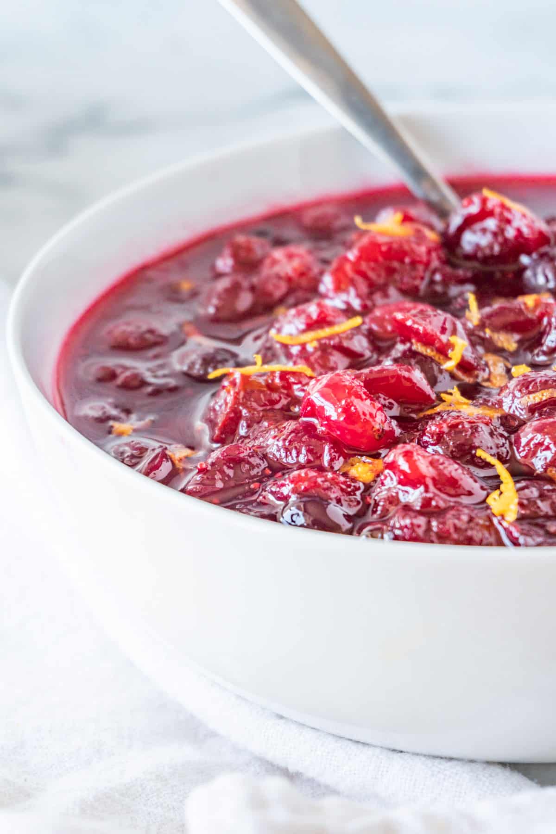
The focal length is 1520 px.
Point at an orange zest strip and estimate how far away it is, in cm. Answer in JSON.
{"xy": [260, 369], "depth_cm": 23.8}
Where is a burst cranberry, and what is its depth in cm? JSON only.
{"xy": [437, 527], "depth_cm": 20.1}
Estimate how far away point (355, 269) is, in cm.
27.3
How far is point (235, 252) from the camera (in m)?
0.29
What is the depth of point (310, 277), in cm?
28.0
